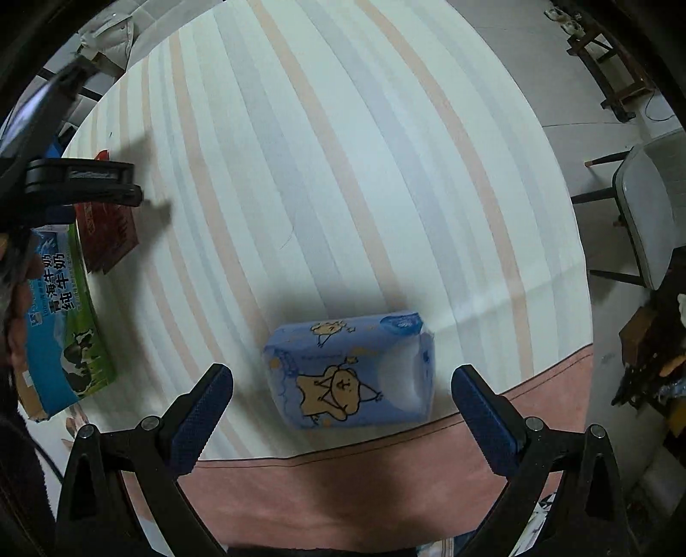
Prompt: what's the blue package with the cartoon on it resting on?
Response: a table with a striped cloth

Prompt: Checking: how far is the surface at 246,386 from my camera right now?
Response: 18.6 centimeters

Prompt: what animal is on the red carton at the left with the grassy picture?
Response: the carton is green and blue, not red; it shows a cow

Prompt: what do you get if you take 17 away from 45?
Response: 45 minus 17 is 28.

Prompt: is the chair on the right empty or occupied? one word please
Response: empty

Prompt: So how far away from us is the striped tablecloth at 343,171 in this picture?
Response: 15.1 centimeters

